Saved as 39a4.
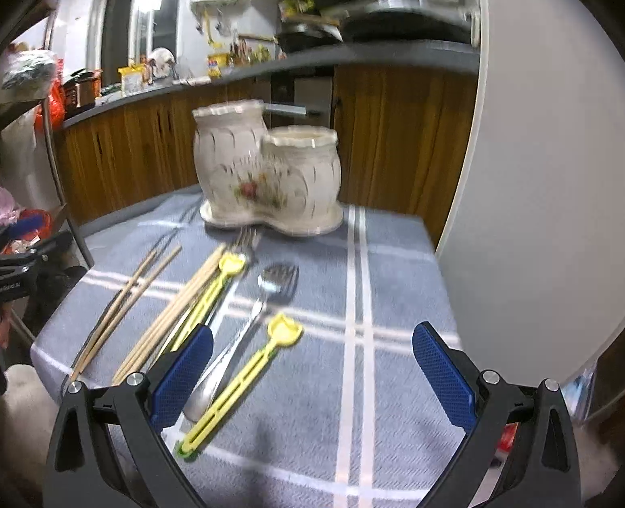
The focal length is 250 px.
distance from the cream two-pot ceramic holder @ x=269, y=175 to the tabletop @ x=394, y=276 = 6.6 inches
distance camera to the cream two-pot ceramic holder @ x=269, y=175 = 9.6 inches
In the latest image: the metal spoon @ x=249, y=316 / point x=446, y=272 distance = 11.0 inches
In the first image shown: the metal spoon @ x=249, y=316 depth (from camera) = 8.0 inches
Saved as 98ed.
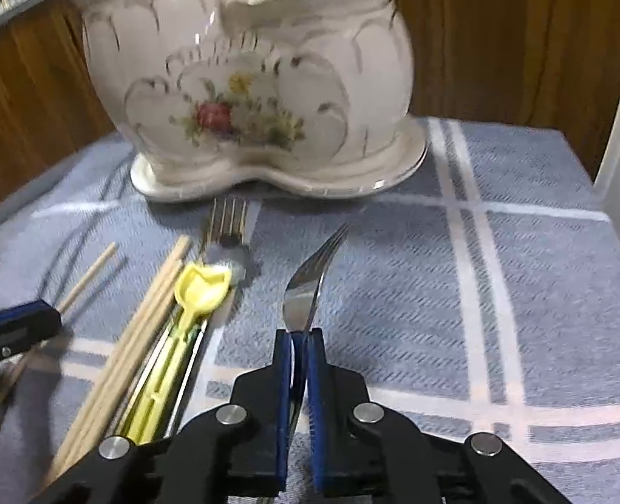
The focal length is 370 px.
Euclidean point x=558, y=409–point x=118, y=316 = 8.3 inches
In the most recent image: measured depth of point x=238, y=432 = 2.9 inches
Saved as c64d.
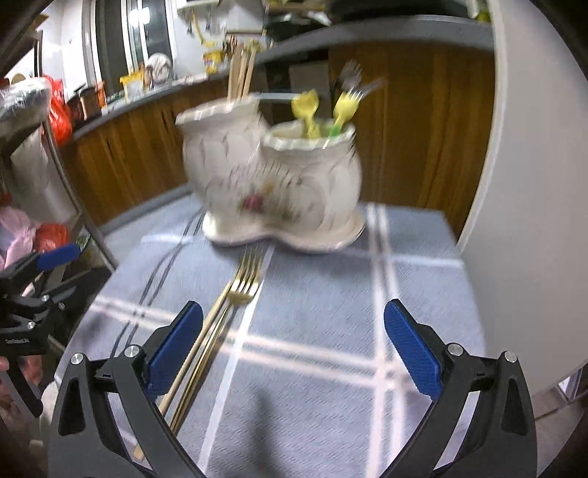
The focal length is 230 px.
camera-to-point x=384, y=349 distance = 5.9 inches
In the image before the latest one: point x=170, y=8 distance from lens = 5.2 inches
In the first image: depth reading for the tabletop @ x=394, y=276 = 9.9 inches
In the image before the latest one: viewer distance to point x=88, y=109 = 48.0 inches
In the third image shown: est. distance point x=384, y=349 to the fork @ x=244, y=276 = 5.8 inches
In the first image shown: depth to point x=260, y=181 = 9.9 inches
